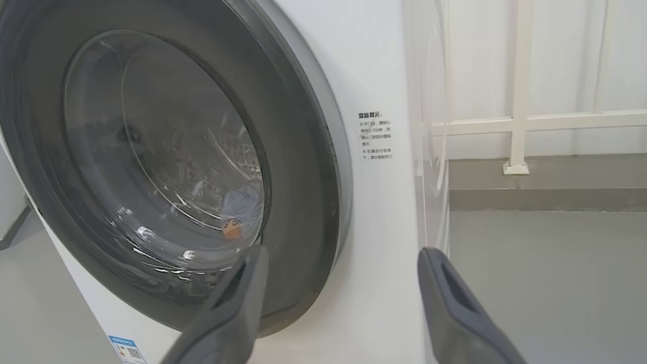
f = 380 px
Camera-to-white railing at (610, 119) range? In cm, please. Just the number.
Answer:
98.3
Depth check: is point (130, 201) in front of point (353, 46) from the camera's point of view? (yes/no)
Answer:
No.
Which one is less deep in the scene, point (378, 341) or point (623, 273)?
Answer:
point (378, 341)
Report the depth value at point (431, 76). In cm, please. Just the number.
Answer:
45.5
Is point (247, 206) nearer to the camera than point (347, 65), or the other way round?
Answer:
point (347, 65)
